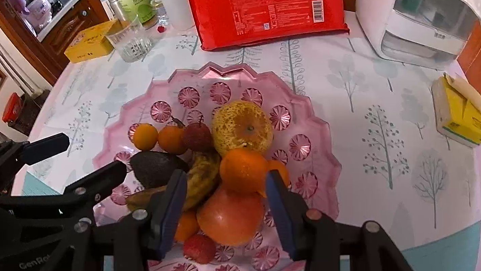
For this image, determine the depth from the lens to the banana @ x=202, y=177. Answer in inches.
7.8

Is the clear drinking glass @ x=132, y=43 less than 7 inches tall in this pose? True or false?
True.

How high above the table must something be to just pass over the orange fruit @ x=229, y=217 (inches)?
2.6

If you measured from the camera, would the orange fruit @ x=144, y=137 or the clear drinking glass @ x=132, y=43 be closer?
orange fruit

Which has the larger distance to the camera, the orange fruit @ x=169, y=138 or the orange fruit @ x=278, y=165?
orange fruit @ x=169, y=138

